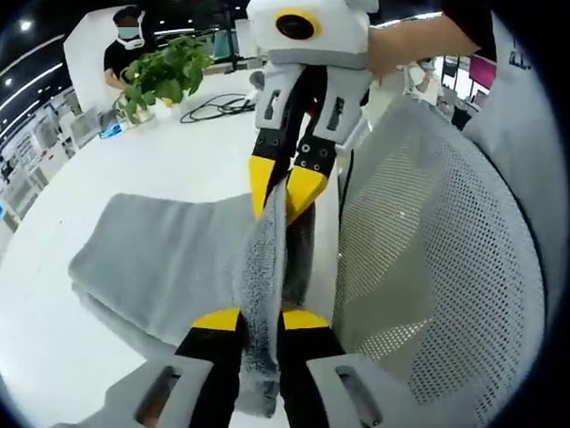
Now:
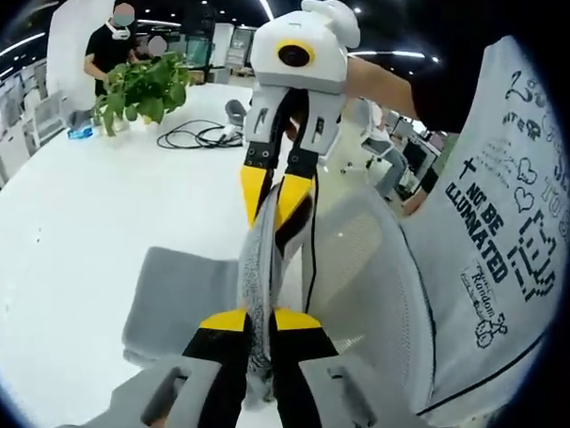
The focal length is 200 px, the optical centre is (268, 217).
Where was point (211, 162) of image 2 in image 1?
[234, 126]
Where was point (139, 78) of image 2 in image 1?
[151, 66]
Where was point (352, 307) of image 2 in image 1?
[410, 266]
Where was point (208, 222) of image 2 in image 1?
[220, 175]
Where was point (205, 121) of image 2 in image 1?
[229, 95]
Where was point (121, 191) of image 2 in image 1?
[140, 165]
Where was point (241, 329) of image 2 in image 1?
on the gripper
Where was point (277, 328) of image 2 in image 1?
on the gripper
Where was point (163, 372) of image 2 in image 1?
on the gripper
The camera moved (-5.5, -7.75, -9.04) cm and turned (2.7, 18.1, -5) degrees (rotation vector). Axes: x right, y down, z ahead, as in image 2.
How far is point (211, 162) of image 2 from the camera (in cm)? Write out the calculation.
In image 1: (234, 126)
Lens distortion: too large to triangulate
Depth by eye ≈ 52.7 cm
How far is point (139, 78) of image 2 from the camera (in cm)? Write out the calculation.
In image 1: (151, 66)
Lens distortion: too large to triangulate
Depth by eye ≈ 39.5 cm
